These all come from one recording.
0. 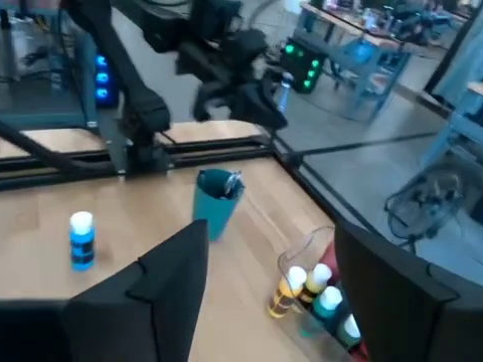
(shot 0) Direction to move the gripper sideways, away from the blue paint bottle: right.
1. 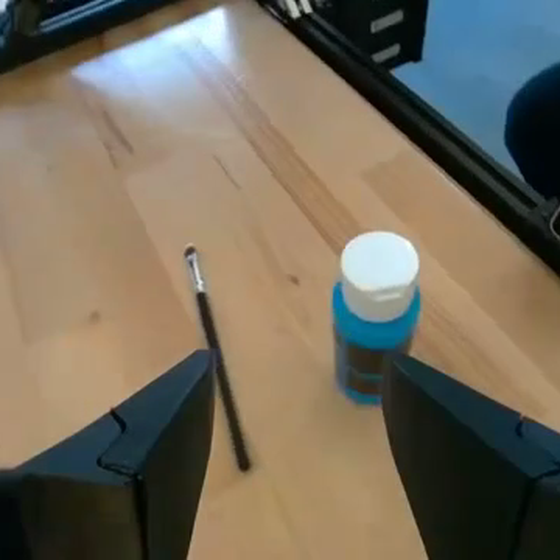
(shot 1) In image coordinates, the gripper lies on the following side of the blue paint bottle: left.
